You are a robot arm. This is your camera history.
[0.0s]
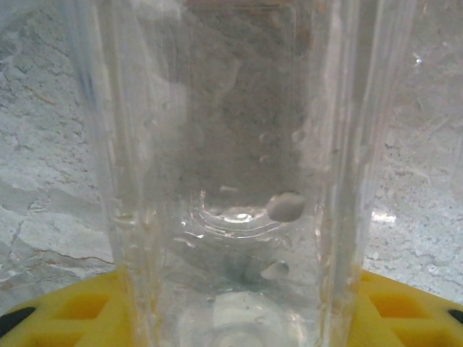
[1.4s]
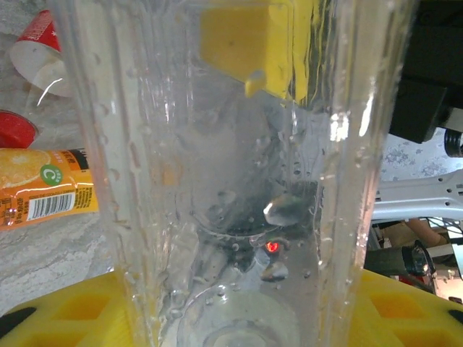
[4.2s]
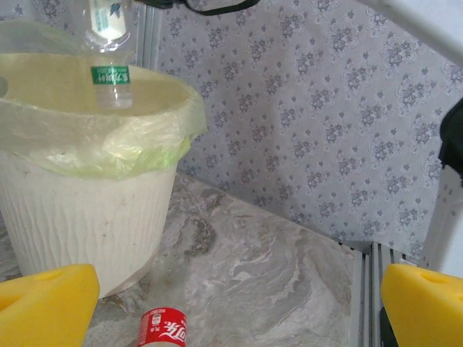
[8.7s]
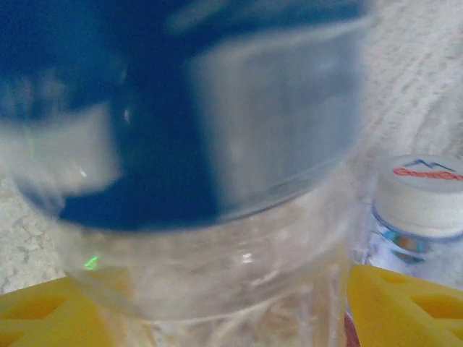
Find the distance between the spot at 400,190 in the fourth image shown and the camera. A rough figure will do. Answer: about 4 inches
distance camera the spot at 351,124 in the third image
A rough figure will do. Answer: about 25 inches
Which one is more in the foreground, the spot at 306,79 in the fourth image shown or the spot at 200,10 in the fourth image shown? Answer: the spot at 200,10 in the fourth image shown
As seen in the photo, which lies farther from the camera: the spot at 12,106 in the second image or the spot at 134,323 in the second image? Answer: the spot at 12,106 in the second image
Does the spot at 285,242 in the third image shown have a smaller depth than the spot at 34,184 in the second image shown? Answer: no
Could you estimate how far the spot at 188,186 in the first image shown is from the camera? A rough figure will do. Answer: about 4 inches
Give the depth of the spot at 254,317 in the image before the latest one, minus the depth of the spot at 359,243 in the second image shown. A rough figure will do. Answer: 15 inches
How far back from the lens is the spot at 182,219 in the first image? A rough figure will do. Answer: about 5 inches
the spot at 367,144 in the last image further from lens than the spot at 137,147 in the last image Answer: yes
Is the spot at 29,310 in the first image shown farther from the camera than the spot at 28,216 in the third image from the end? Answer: no
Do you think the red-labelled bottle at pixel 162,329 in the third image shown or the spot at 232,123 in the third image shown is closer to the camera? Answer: the red-labelled bottle at pixel 162,329 in the third image shown
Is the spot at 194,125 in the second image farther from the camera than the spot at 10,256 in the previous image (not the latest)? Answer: no
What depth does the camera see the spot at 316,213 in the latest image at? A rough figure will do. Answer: about 5 inches
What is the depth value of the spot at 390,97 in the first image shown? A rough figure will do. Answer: about 4 inches
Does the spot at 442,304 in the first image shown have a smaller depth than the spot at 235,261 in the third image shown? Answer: yes
